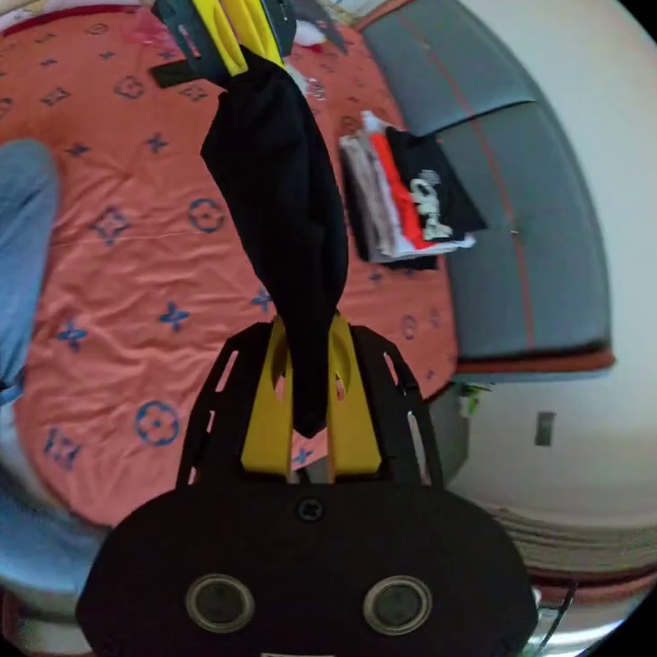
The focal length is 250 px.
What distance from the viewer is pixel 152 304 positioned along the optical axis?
1.124ft

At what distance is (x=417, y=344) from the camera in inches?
31.71

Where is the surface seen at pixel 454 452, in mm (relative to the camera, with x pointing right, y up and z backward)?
(689, -669, -1172)

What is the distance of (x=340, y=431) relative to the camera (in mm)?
70

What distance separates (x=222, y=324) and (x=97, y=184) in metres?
0.349

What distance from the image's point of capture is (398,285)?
2.497ft

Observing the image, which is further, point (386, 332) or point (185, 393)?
point (386, 332)

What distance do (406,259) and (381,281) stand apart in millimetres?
99

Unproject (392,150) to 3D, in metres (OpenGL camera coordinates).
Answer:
(0.174, 0.449, -0.529)

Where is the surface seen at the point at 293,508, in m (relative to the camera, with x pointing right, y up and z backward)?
(-0.007, -0.039, -0.046)

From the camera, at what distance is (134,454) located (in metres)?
0.300

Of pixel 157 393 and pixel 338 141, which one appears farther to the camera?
pixel 338 141

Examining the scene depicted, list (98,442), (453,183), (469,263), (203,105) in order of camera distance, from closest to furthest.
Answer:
(98,442) → (203,105) → (453,183) → (469,263)

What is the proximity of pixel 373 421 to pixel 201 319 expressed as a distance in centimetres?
40.2

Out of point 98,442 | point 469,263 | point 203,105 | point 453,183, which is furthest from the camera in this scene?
point 469,263

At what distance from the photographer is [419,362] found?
31.95 inches

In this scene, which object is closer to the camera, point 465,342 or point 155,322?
point 155,322

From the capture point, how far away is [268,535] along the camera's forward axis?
40 mm

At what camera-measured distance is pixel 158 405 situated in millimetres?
338

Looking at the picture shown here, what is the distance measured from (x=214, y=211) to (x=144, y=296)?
0.680 feet

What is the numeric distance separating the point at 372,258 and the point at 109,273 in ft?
1.960

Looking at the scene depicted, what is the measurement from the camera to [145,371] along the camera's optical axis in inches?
12.97

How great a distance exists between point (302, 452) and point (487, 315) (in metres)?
0.879
